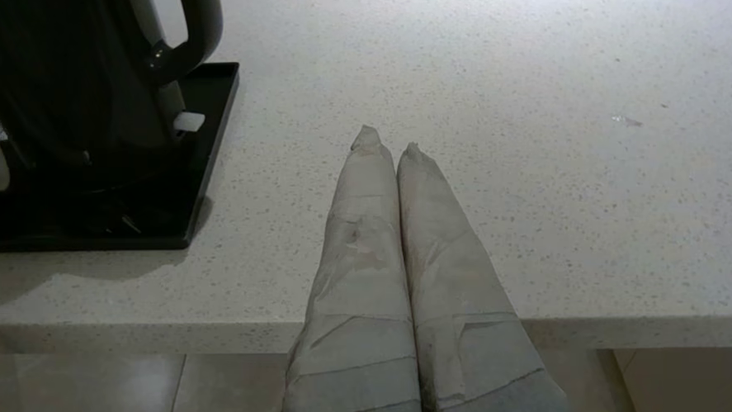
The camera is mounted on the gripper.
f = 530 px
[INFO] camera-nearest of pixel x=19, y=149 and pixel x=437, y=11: Pixel x=19, y=149.
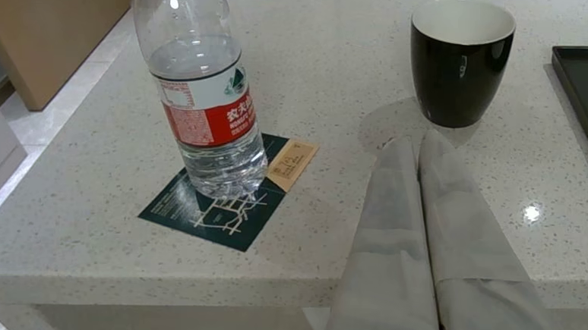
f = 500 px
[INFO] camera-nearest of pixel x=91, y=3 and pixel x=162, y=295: Pixel x=162, y=295.
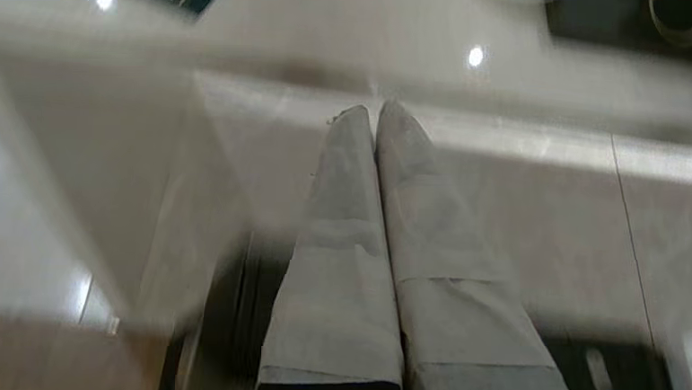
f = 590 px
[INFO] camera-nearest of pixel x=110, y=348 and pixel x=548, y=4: Pixel x=548, y=4.
